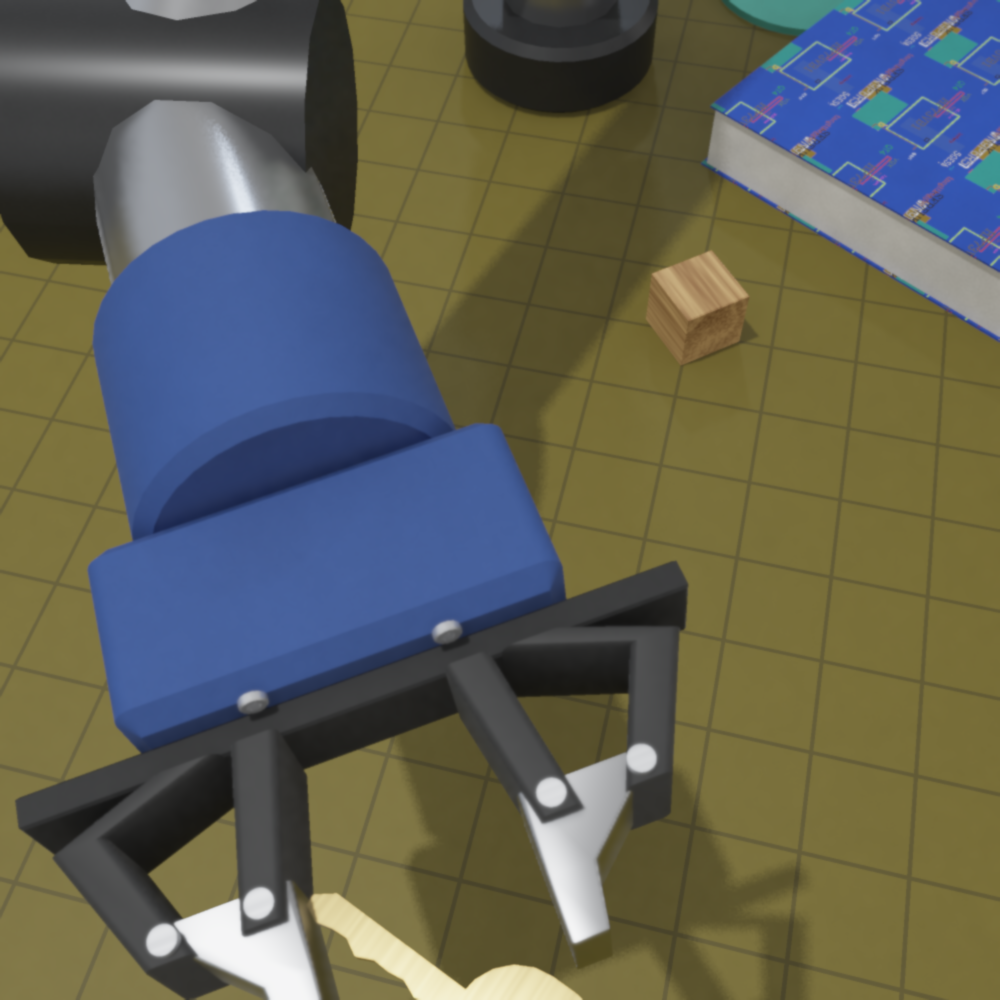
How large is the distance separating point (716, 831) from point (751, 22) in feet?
1.32

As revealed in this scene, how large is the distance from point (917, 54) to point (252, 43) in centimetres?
36.3

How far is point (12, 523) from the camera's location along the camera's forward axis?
440 mm

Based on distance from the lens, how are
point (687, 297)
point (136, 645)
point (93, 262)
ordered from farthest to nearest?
point (687, 297) → point (93, 262) → point (136, 645)

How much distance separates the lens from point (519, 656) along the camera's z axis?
0.20 meters

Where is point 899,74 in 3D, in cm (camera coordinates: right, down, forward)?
(17.2, -18.3, 51.9)

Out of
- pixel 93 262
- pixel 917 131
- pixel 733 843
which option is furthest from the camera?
pixel 917 131

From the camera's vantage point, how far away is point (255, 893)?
182 mm

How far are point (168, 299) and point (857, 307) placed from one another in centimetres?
33.9

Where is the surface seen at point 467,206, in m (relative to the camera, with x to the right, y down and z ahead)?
(-0.014, -0.128, 0.525)

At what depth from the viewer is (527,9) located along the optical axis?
1.753 ft

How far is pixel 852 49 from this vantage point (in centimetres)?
52.9

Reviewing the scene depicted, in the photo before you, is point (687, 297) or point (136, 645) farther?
point (687, 297)

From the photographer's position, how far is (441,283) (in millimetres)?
501

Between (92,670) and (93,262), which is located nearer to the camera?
(93,262)

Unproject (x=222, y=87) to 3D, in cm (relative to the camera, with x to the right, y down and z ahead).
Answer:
(-6.2, -9.1, 26.7)

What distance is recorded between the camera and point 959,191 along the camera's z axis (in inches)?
18.90

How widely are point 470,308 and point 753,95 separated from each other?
0.15 metres

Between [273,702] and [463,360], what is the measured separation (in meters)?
0.29

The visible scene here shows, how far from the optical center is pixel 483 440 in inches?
8.61

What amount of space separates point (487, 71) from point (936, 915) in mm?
397

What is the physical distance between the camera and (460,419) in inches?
18.22
